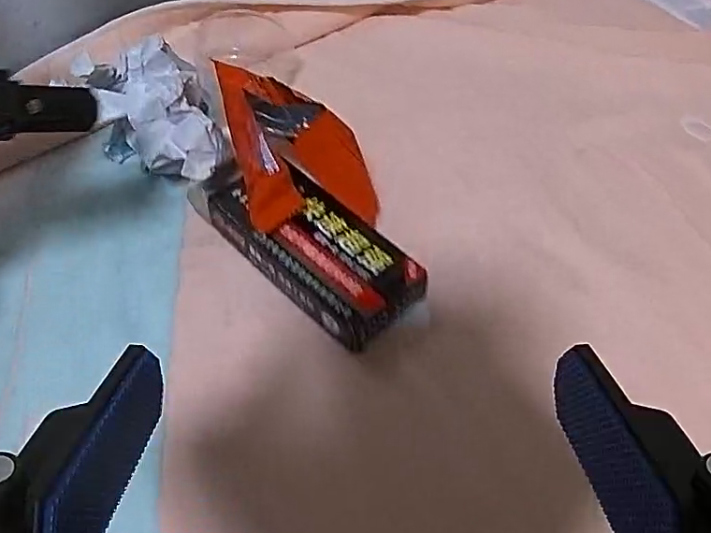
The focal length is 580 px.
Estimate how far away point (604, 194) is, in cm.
28.2
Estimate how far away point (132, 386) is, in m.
0.098
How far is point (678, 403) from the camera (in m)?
0.196
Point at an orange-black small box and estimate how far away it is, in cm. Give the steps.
Pixel: (336, 266)
Endpoints: (277, 286), (343, 207)
Size in the image = √((343 - 277)² + (286 - 207)²) = 103 px
Real size ≈ 4.7 cm
Depth = focal length × real size / size in the image = 580 × 4.7 / 103 = 26.5 cm
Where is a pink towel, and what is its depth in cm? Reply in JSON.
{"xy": [586, 165], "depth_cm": 29.9}
